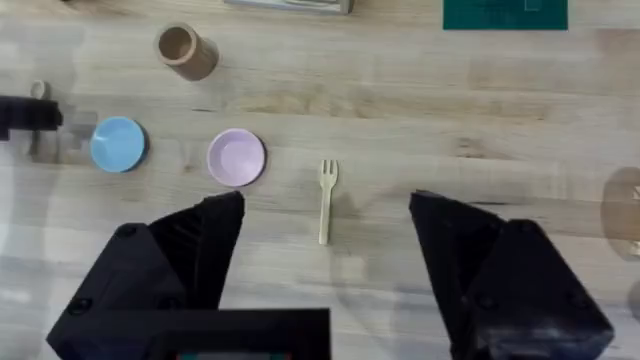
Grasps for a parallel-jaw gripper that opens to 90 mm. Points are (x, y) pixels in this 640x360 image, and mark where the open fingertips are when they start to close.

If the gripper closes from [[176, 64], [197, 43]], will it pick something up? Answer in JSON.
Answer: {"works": false, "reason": "too_narrow"}

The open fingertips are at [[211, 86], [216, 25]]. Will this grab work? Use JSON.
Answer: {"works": false, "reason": "slips"}

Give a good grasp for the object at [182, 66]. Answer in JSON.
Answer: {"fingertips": [[166, 74], [206, 32]]}

